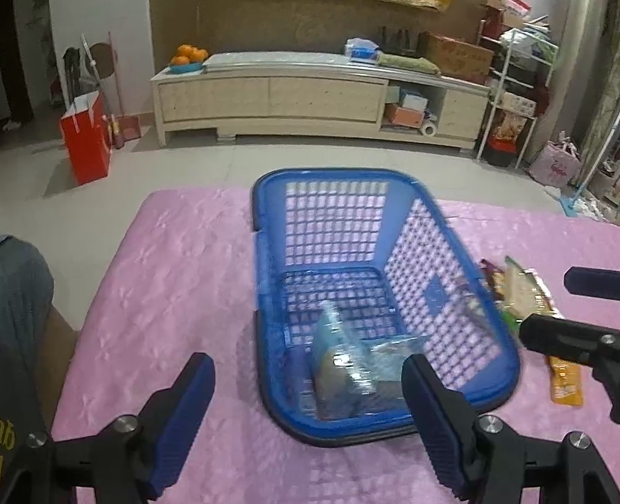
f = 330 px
The range from the camera to the surface at (472, 83) is one thousand four hundred forty-two millimetres.
Of the surface at (582, 318) and the surface at (213, 110), nearest the camera position is the surface at (582, 318).
The range from the camera to the surface at (474, 362) is two hundred thirty-three millimetres.
The surface at (334, 486) lies at roughly two hundred thirty-one millimetres from the camera.
In camera coordinates, the surface at (435, 216) has a depth of three hundred seven millimetres.
Along the camera's viewing axis, the surface at (186, 76) is one thousand three hundred twenty-nine millimetres out.
